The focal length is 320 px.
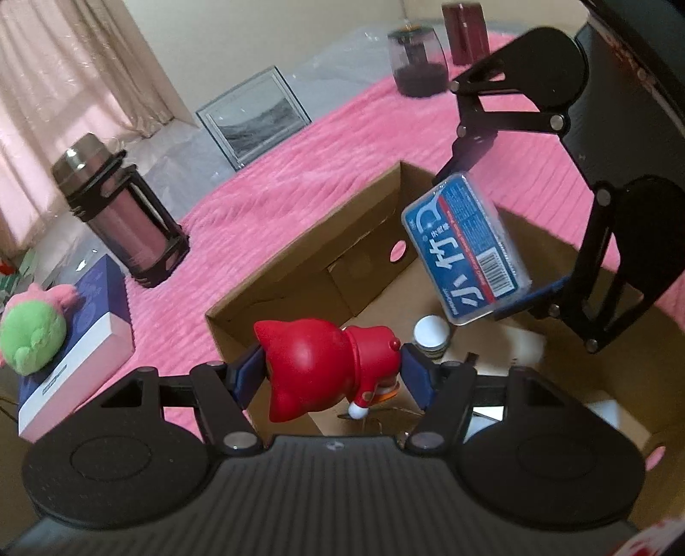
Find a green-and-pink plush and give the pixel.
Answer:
[32,334]

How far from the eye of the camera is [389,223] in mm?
286

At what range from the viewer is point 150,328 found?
1.452 feet

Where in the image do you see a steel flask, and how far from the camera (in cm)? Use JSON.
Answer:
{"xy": [122, 210], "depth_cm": 42.3}

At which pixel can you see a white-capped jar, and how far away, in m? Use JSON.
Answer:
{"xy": [430, 336], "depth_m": 0.260}

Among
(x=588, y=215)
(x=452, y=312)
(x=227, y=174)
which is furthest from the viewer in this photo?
(x=227, y=174)

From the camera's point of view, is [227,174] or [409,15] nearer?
[227,174]

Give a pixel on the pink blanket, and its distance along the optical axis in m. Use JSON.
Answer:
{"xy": [300, 141], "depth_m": 0.611}

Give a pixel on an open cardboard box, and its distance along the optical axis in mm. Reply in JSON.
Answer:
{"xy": [300, 257], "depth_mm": 250}

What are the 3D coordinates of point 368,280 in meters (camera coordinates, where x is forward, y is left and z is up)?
(0.313, -0.033, -0.009)

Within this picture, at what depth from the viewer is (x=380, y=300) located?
1.105 feet

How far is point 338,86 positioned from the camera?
797mm

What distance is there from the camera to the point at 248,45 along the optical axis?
0.985 m

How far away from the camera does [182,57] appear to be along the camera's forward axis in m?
0.874

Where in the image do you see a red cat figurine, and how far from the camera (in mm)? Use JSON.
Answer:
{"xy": [317, 368], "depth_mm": 130}

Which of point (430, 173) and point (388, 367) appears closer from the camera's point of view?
point (388, 367)

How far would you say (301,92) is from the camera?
0.873m

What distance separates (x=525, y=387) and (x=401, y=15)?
1.842 metres

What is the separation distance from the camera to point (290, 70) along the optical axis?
1119 mm

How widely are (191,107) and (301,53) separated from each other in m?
0.514

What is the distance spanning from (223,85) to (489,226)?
1211 millimetres

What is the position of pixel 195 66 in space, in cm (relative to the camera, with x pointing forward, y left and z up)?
(92.1, 51.3, 75.7)

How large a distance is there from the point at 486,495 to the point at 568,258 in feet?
0.596
